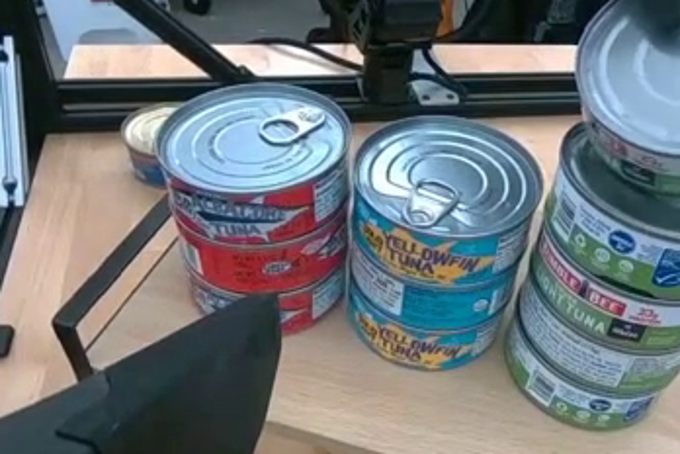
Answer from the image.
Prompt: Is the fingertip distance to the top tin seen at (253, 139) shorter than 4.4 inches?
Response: No.

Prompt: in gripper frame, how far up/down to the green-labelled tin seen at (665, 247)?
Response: 1.3 inches down.

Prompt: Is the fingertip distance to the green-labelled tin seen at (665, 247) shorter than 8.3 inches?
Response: Yes.

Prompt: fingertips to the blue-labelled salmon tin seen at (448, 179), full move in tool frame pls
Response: 0.2 inches to the left, 1.2 inches down, 7.0 inches forward.

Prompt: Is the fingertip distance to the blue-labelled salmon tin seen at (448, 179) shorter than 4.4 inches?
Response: No.

